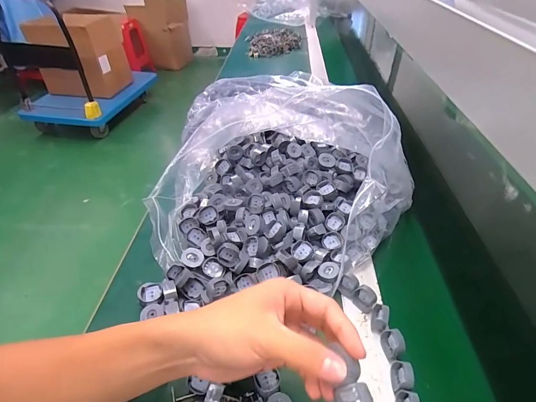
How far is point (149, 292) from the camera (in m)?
0.383
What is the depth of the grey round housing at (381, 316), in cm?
37.2
